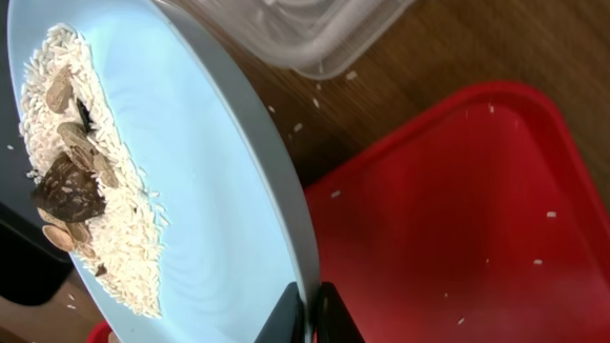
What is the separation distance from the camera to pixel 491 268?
25.5 centimetres

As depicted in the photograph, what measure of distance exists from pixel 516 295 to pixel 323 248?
0.158 meters

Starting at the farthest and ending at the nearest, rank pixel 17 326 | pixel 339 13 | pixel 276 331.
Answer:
1. pixel 17 326
2. pixel 339 13
3. pixel 276 331

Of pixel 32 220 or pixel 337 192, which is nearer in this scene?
pixel 337 192

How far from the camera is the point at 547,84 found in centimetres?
21.3

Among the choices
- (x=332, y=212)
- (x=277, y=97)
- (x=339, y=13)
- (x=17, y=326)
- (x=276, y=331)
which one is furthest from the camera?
(x=17, y=326)

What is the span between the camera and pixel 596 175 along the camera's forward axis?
229mm

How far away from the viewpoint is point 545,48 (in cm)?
20.7

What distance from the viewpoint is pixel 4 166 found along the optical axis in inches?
9.93

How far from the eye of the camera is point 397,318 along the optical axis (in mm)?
275

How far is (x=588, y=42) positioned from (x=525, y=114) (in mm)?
53

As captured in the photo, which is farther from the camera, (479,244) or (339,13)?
(479,244)

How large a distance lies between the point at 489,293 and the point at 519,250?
41 millimetres

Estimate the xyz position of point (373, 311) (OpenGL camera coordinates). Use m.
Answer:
(0.056, -0.115, -0.275)

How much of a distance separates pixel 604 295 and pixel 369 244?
19.0cm

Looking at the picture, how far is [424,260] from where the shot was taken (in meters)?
0.256

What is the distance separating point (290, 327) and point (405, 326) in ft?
0.814

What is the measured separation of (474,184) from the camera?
0.235 m

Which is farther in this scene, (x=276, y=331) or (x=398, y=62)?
(x=398, y=62)

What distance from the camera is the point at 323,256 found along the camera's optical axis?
260mm

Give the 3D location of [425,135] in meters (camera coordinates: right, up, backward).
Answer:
(0.081, 0.024, -0.227)

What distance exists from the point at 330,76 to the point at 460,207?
0.428ft

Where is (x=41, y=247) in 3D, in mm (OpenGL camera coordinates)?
(-210, -61, -275)
